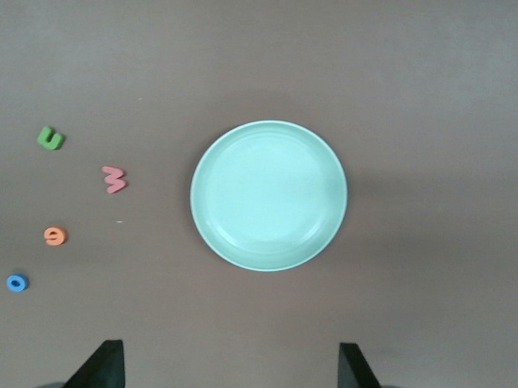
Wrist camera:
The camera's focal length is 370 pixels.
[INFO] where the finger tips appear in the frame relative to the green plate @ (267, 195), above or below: below
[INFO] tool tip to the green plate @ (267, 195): 33 centimetres
